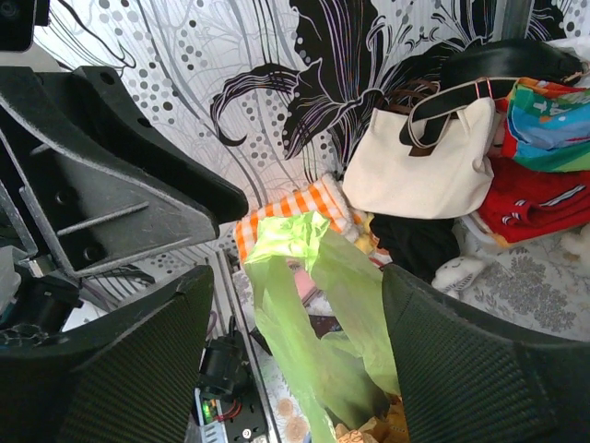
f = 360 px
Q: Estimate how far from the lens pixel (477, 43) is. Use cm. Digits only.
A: 73.3
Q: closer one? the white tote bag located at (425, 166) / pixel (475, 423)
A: pixel (475, 423)
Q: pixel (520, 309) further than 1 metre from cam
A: No
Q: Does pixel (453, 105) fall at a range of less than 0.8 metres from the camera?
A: Yes
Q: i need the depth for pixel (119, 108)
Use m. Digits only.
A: 0.164
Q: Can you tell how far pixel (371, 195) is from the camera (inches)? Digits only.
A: 28.9
